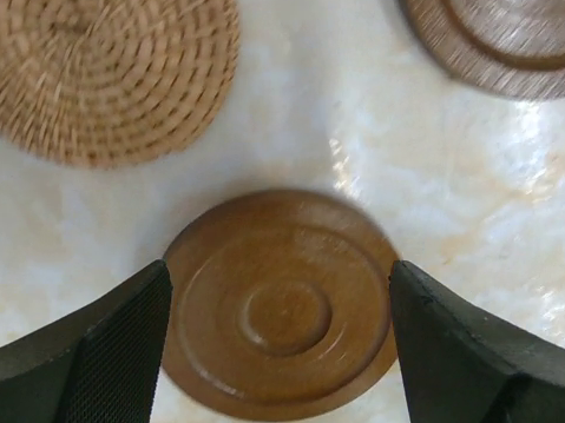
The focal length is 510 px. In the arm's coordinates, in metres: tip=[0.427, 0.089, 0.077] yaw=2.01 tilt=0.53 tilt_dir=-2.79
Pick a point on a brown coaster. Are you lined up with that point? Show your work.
Brown coaster: at (280, 349)
Spot straight below the gripper: (273, 218)
Offset right in the image ≈ 0.002 m
Offset up in the image ≈ -0.062 m
Image right, in the arm's axes = (cos(yaw), sin(yaw)) = (cos(2.01), sin(2.01)) = (-0.425, 0.905)
Image up, in the arm's axes = (-sin(yaw), cos(yaw)) = (-0.905, -0.425)
Move = offset right · image right + offset up · image up = 0.002 · (-0.425, 0.905) + (-0.062) · (-0.905, -0.425) = (0.055, 0.028) m
Target = tip + move = (0.427, 0.089) + (0.055, 0.028) = (0.482, 0.117) m
Length of the move = √(0.055² + 0.028²) = 0.062 m
Lined up (within 0.02 m)? 0.062 ≥ 0.02, so no
